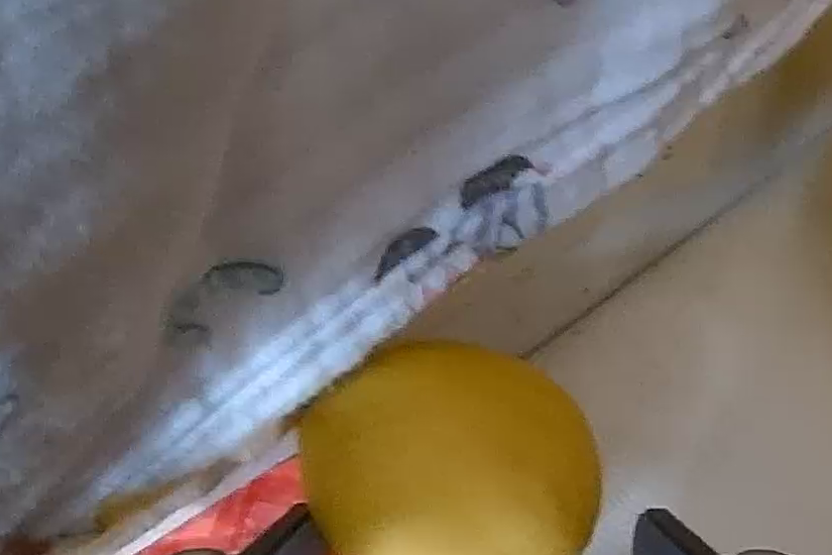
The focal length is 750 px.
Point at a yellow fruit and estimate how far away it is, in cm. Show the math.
Position in the image: (450, 474)
Endpoints: (302, 479), (602, 479)
Apparent size = 602 − 302 = 300 px
Real size ≈ 5.3 cm
Depth = focal length × real size ÷ apparent size = 750 × 5.3 ÷ 300 = 13.2 cm
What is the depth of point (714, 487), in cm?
17.9
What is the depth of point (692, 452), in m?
0.187
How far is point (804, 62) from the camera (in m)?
0.253
